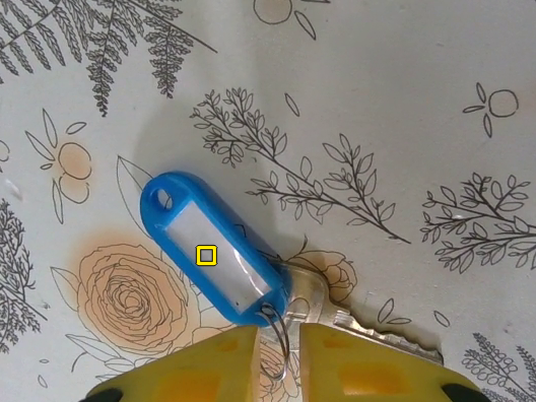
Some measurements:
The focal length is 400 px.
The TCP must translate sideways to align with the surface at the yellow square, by 2 centimeters left.
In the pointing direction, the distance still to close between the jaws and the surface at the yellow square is 2 centimeters.
